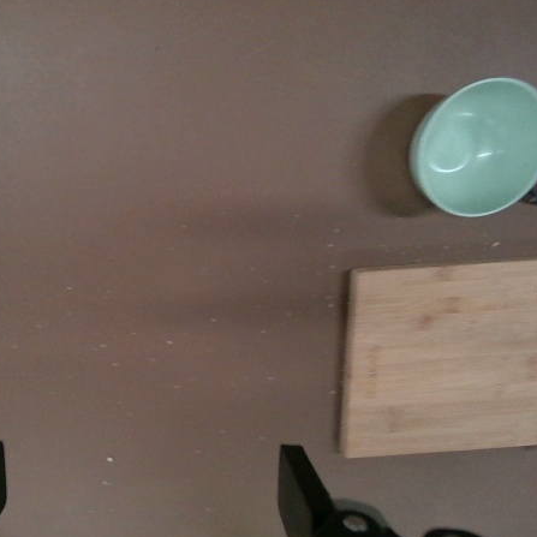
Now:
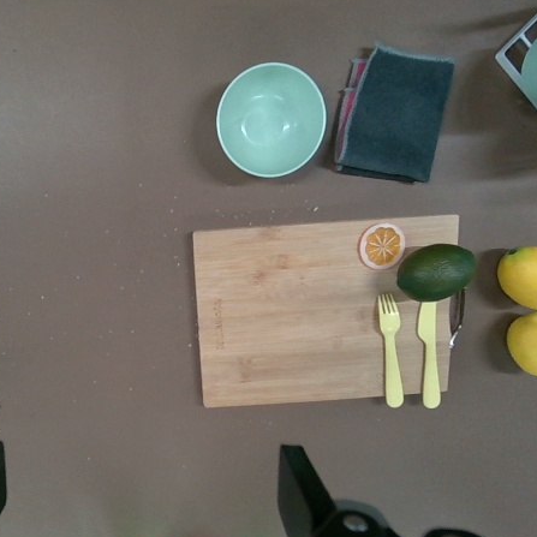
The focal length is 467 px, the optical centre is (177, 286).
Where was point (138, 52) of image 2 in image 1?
[311, 54]
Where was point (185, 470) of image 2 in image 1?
hidden
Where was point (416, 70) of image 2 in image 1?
out of view
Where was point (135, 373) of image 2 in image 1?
[269, 421]
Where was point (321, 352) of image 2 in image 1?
[481, 400]
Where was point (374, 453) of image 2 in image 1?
[517, 499]
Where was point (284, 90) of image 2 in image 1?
[493, 109]
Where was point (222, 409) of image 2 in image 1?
[365, 459]
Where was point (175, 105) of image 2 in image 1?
[349, 121]
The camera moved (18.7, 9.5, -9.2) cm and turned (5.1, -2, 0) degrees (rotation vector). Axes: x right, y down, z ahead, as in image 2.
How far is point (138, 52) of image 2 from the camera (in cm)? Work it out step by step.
Match in image 1: (311, 54)
Lens distortion: small
Corrected for the turn = (311, 54) rotated by (-5.1, 2, 0) degrees = (323, 102)
Shift in x = 323 - 138 = 185 px
Pixels from centre = 323 - 177 = 146 px
Depth = (focal length · move right - pixels from centre · move ahead) / shift = (467 · 18.7 - 146 · (-9.2)) / 185 = (8732.9 - (-1343.2)) / 185 = 10076.1 / 185 = 54.5 cm
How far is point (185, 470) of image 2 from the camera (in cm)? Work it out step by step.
Match in image 1: hidden, so can't triangulate
Estimated depth ≈ 66.2 cm
